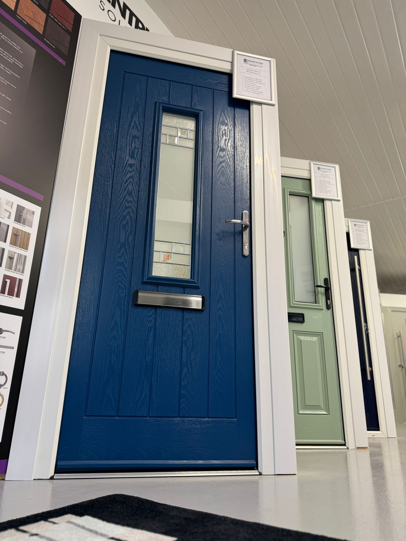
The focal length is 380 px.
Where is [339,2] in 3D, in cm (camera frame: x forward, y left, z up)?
(306, -109, 215)

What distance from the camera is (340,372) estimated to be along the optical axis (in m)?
2.79

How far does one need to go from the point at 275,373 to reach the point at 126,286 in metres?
0.79

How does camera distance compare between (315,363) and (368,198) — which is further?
(368,198)

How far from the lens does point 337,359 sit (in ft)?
9.27

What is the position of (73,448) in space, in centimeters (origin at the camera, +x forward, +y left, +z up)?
(151, 51, -70)

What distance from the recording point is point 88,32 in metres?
1.99

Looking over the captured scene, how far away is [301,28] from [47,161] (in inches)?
107

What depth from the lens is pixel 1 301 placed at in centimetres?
150

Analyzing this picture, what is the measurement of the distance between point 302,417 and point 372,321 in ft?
5.35

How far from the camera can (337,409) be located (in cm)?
272

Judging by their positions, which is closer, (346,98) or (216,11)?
(216,11)

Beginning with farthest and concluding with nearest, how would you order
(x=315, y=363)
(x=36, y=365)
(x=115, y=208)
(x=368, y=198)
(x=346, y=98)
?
(x=368, y=198) > (x=346, y=98) > (x=315, y=363) > (x=115, y=208) > (x=36, y=365)

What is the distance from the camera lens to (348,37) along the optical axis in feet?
10.9

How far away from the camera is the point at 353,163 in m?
4.71

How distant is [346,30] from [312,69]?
17.2 inches

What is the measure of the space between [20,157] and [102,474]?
134cm

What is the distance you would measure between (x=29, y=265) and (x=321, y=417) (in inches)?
85.3

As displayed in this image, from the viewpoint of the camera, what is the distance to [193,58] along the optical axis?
2104 mm

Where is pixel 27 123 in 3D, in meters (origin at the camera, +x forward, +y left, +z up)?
(1.68, 0.77, 0.65)

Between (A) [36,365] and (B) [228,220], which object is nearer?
(A) [36,365]

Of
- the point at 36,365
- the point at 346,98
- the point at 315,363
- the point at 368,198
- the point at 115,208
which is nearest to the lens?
the point at 36,365

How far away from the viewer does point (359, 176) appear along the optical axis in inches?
194
